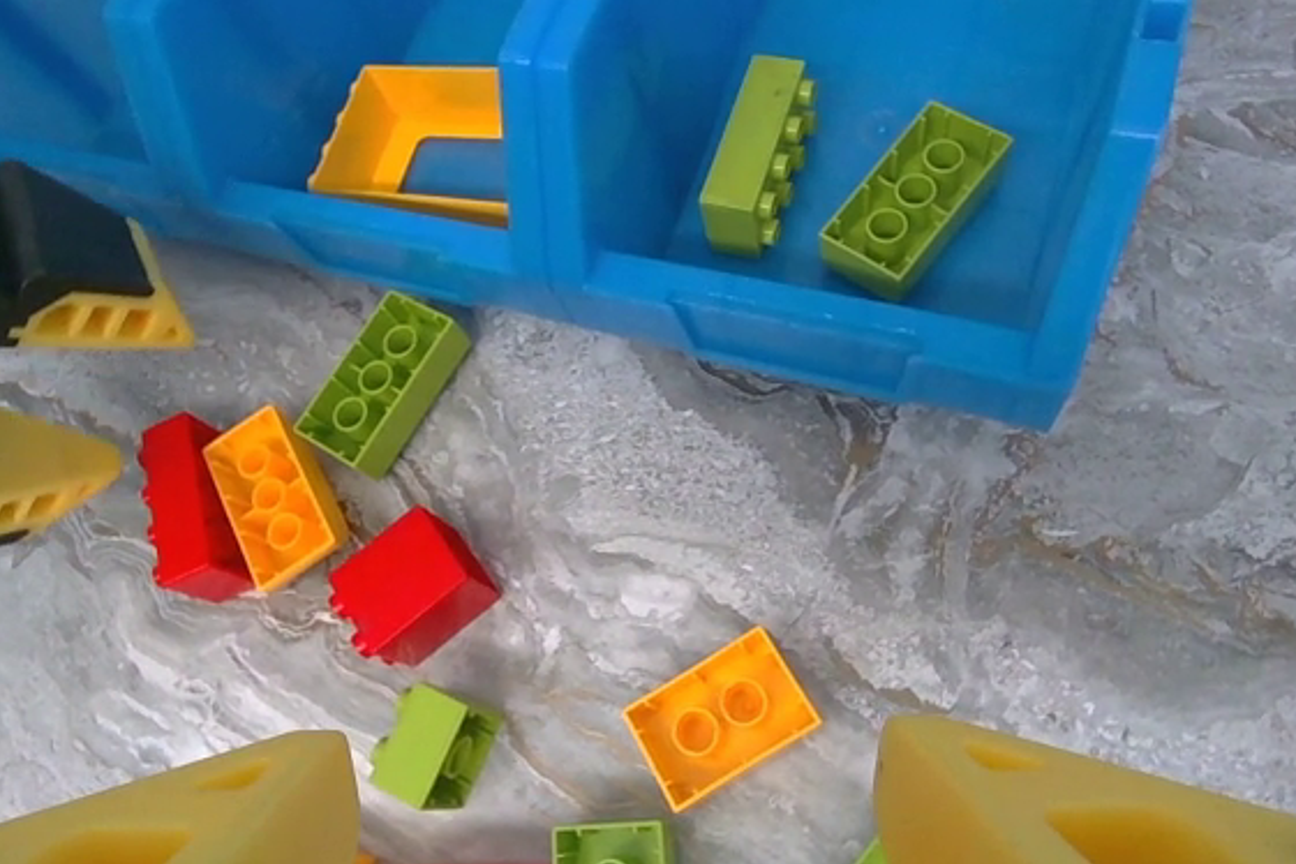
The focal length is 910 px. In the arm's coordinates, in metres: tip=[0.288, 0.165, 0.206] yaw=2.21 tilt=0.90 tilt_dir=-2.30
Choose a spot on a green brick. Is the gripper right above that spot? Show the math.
Green brick: pixel (932, 181)
Spot straight below the gripper: (777, 815)
Gap right in the picture: about 0.070 m
Gap up in the picture: about 0.190 m
Picture right, in the arm's axes = (cos(yaw), sin(yaw)) = (cos(2.21), sin(2.21)) = (-0.597, 0.803)
Picture up, in the arm's axes = (-sin(yaw), cos(yaw)) = (-0.803, -0.597)
Move = gap right * picture right + gap up * picture up = 0.070 * (-0.597, 0.803) + 0.190 * (-0.803, -0.597) = (-0.194, -0.057) m
Goal = tip + move = (0.288, 0.165) + (-0.194, -0.057) = (0.094, 0.108) m
Distance to move = sqrt((-0.194)^2 + (-0.057)^2) = 0.202 m
Lined up (within 0.02 m)? 0.202 >= 0.02, so no
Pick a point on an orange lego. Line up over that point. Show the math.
Orange lego: pixel (735, 708)
Spot straight below the gripper: (777, 815)
Gap right in the picture: about -0.008 m
Gap up in the picture: about 0.028 m
Picture right, in the arm's axes = (cos(yaw), sin(yaw)) = (cos(2.21), sin(2.21)) = (-0.597, 0.803)
Picture up, in the arm's axes = (-sin(yaw), cos(yaw)) = (-0.803, -0.597)
Move = gap right * picture right + gap up * picture up = -0.008 * (-0.597, 0.803) + 0.028 * (-0.803, -0.597) = (-0.018, -0.023) m
Goal = tip + move = (0.288, 0.165) + (-0.018, -0.023) = (0.270, 0.142) m
Distance to move = sqrt((-0.018)^2 + (-0.023)^2) = 0.029 m
Lined up before moving (within 0.02 m)? 0.029 >= 0.02, so no
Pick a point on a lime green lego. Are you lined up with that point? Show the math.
Lime green lego: pixel (772, 118)
Spot straight below the gripper: (777, 815)
Gap right in the picture: about 0.022 m
Gap up in the picture: about 0.218 m
Picture right, in the arm's axes = (cos(yaw), sin(yaw)) = (cos(2.21), sin(2.21)) = (-0.597, 0.803)
Picture up, in the arm's axes = (-sin(yaw), cos(yaw)) = (-0.803, -0.597)
Move = gap right * picture right + gap up * picture up = 0.022 * (-0.597, 0.803) + 0.218 * (-0.803, -0.597) = (-0.188, -0.112) m
Goal = tip + move = (0.288, 0.165) + (-0.188, -0.112) = (0.100, 0.053) m
Distance to move = sqrt((-0.188)^2 + (-0.112)^2) = 0.219 m
Lined up (within 0.02 m)? 0.219 >= 0.02, so no
